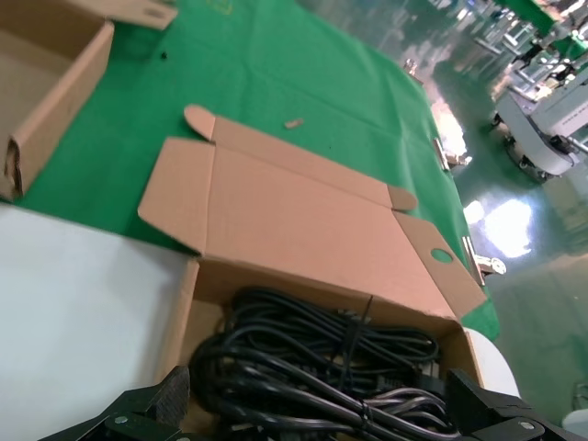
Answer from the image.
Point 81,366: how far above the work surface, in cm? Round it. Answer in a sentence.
Point 81,366 is 0 centimetres above the work surface.

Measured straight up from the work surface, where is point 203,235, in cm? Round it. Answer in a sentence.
Point 203,235 is 4 centimetres above the work surface.

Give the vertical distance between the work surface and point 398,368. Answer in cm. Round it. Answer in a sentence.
Relative to the work surface, the height of point 398,368 is 2 centimetres.

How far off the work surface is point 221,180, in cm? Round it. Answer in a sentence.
Point 221,180 is 2 centimetres above the work surface.

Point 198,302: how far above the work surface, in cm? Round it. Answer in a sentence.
Measured up from the work surface, point 198,302 is at 0 centimetres.

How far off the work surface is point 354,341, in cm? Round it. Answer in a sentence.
Point 354,341 is 3 centimetres above the work surface.

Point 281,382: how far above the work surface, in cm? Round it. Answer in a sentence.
Point 281,382 is 4 centimetres above the work surface.

